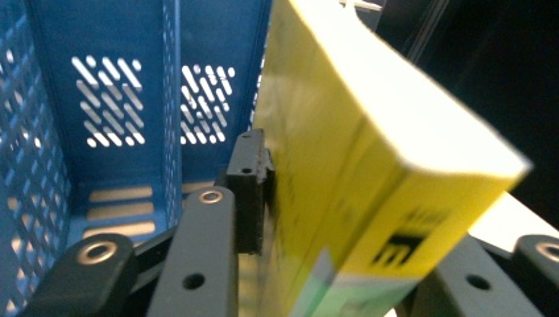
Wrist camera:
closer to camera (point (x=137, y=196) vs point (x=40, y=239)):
point (x=40, y=239)
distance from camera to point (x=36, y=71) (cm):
19.2
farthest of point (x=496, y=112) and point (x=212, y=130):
point (x=496, y=112)
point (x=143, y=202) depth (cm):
29.1
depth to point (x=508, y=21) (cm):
112.7
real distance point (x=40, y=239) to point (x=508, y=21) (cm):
154.0
